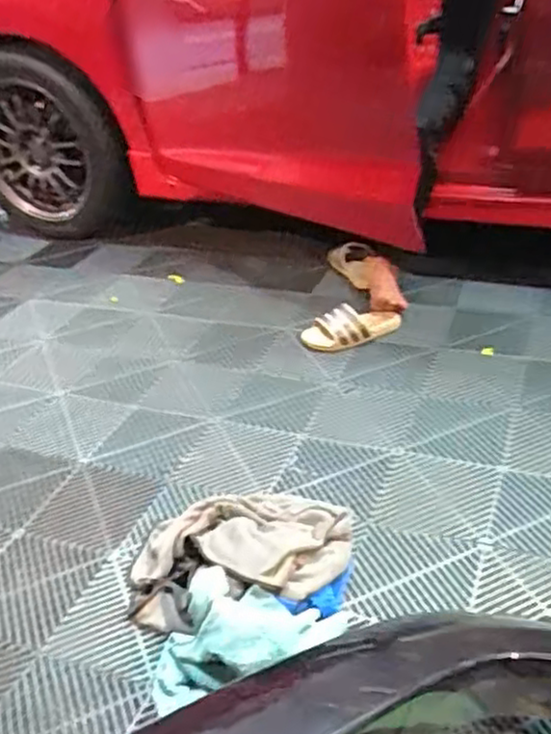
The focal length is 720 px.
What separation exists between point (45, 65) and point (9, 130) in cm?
26.7

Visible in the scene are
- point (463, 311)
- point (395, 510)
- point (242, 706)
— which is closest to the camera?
point (242, 706)

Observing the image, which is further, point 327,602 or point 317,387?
point 317,387

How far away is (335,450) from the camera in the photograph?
1358mm

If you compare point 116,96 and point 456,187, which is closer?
point 456,187

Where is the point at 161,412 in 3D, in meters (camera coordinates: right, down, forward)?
(-0.245, 0.099, 1.559)

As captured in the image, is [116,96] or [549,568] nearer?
[549,568]

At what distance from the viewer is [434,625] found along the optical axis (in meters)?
0.771

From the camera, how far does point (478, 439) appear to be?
1.368 meters

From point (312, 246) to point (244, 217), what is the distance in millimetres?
244

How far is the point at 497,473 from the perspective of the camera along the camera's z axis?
4.147 feet

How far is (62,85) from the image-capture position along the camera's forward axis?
2.162m

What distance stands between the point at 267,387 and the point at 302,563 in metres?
0.596

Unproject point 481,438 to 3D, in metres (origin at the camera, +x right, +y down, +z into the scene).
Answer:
(0.399, 0.139, 1.371)

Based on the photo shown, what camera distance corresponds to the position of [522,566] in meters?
1.095

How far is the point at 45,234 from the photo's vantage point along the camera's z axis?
244.8cm

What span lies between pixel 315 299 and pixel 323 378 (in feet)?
1.182

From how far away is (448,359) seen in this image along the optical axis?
1.582m

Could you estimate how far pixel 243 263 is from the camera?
6.744ft

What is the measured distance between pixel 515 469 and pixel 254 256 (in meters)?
1.042

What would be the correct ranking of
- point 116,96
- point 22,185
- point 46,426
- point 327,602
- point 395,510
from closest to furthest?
point 327,602, point 395,510, point 46,426, point 116,96, point 22,185

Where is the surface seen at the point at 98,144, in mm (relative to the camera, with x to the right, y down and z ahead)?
(-525, -660, 2213)

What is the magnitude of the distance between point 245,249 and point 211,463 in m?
0.870
